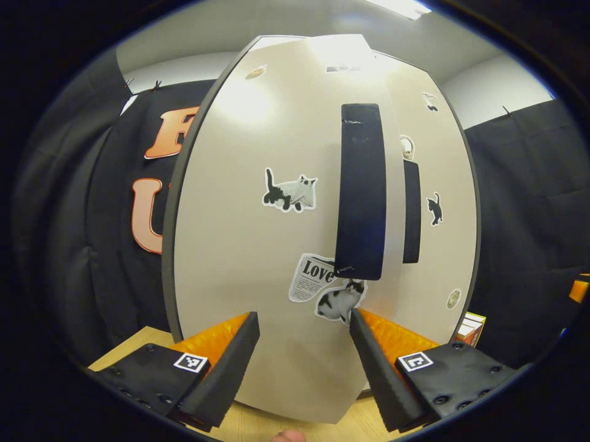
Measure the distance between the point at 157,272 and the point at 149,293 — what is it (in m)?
0.133

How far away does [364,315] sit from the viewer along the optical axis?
12.7cm

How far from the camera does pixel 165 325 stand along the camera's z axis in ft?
2.075

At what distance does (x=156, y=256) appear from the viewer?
64.8cm

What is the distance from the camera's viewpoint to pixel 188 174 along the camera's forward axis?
0.645 ft

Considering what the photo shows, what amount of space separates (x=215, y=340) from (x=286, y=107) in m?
0.271

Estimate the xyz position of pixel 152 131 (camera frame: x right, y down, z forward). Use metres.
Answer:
(-0.690, -0.489, 0.657)

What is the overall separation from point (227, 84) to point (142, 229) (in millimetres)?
726

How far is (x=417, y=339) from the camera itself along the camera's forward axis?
0.080 metres

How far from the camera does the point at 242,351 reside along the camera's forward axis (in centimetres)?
9.6

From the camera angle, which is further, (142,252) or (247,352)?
(142,252)

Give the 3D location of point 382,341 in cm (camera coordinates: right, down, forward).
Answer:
(5.1, 8.2, 8.8)

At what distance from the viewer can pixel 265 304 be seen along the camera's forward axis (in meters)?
0.173

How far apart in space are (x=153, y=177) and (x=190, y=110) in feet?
1.375

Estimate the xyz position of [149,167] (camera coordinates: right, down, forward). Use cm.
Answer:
(-62.7, -26.0, 64.6)

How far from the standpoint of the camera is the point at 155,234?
2.135 feet

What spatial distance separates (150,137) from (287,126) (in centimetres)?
87.4

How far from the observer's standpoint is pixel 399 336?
0.089m

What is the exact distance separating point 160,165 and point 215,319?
0.783 meters
